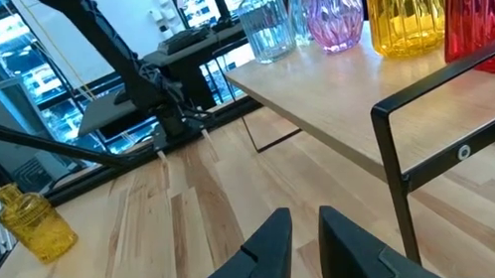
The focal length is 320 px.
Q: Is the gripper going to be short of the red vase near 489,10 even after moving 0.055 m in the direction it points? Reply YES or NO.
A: YES
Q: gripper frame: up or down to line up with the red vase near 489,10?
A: Up
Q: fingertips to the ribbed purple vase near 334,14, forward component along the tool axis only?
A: 0.281 m
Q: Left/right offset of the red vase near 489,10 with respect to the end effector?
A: 0.116 m to the right
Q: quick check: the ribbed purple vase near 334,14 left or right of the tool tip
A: Right
